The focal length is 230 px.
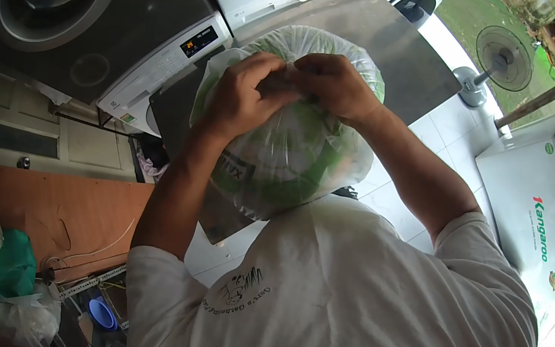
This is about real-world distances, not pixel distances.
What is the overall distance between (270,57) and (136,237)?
0.327 metres

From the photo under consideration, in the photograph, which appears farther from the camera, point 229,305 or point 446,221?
point 446,221

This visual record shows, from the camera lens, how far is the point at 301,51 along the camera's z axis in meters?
0.344

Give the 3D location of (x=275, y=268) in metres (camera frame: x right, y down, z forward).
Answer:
(-0.003, 0.106, 0.248)

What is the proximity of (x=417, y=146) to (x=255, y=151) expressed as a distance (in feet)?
0.741

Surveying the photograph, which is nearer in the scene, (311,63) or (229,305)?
(229,305)

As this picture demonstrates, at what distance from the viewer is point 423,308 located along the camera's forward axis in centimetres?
14.6

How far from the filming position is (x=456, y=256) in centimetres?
21.2

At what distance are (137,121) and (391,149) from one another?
39.32 inches

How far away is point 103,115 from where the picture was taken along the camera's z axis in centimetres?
107.5

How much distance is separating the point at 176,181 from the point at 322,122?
0.733 ft

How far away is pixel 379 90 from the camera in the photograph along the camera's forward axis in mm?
367

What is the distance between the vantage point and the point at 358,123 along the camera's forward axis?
0.282m

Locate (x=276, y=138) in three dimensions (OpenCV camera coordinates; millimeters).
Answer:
(-2, -49, 326)

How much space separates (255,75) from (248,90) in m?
0.022

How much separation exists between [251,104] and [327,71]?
0.346ft

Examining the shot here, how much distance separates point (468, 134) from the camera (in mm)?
1280

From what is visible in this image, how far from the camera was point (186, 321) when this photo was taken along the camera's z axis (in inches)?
8.09

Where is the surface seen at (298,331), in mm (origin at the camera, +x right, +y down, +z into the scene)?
(16, 132, 163)

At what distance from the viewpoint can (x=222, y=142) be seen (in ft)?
1.030

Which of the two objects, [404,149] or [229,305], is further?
[404,149]
